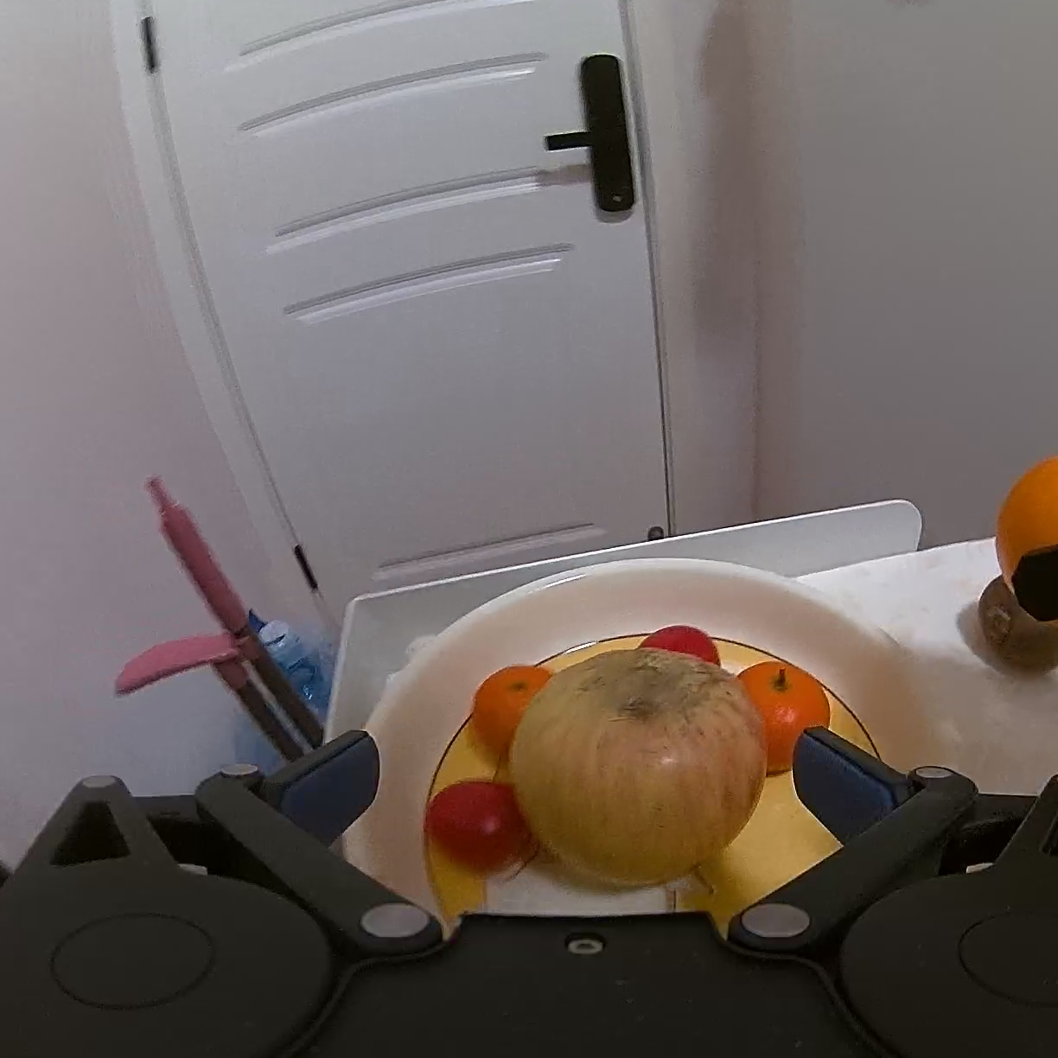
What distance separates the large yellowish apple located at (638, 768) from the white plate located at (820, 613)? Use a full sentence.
The 3D distance between the large yellowish apple located at (638, 768) and the white plate located at (820, 613) comes to 122mm.
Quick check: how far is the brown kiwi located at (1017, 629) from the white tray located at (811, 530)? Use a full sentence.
The actual distance between the brown kiwi located at (1017, 629) and the white tray located at (811, 530) is close to 105mm.
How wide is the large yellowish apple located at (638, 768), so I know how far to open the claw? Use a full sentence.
The large yellowish apple located at (638, 768) measures 70mm across.
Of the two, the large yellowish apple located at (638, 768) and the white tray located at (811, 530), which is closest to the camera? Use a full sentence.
Of the large yellowish apple located at (638, 768) and the white tray located at (811, 530), the shallower in depth is the large yellowish apple.
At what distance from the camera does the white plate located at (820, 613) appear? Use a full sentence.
The camera is separated from the white plate located at (820, 613) by 240mm.
